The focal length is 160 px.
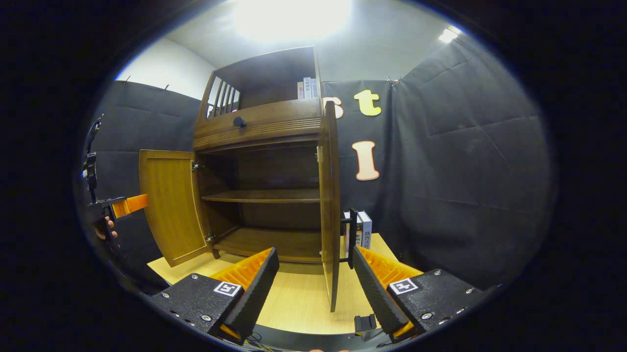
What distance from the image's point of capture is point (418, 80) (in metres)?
0.624

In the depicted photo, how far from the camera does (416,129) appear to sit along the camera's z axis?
748mm

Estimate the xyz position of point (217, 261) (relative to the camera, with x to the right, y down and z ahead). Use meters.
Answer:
(-0.492, 0.468, 0.576)

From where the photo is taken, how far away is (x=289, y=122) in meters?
0.469

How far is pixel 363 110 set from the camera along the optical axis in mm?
1065

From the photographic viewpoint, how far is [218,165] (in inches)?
27.19

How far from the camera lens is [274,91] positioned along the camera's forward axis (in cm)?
78.9

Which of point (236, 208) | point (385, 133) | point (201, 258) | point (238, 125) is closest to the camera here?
point (238, 125)

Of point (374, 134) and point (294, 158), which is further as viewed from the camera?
point (374, 134)

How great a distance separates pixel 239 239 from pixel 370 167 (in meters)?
0.984

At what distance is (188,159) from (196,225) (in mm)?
322

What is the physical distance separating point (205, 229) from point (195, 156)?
37.8 cm

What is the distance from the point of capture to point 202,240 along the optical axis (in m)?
0.524

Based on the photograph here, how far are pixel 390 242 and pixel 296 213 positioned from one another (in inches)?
30.91

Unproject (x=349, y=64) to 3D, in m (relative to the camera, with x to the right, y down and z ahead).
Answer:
(0.325, -1.236, 1.068)

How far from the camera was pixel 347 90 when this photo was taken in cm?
108.2

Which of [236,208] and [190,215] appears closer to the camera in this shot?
[190,215]
